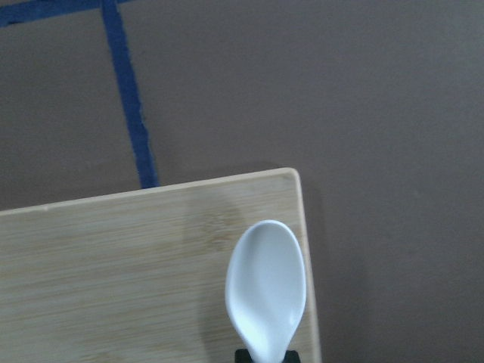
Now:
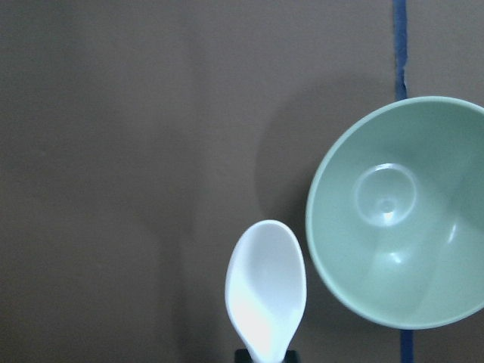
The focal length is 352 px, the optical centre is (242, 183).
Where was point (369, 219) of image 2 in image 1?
out of view
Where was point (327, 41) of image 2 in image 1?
out of view
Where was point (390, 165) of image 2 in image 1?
out of view
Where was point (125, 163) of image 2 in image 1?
out of view
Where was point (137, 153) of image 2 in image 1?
out of view
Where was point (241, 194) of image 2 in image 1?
out of view
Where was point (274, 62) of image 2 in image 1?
out of view
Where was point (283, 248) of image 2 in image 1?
moved
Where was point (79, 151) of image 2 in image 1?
[464, 185]
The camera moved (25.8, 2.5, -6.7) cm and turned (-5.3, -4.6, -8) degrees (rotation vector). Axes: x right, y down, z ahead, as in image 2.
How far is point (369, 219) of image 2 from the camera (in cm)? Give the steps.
Same point in image 1: out of view, so can't triangulate
Depth ≈ 25.1 cm
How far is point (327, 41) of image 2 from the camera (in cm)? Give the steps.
Same point in image 1: out of view, so can't triangulate
Depth ≈ 24.6 cm
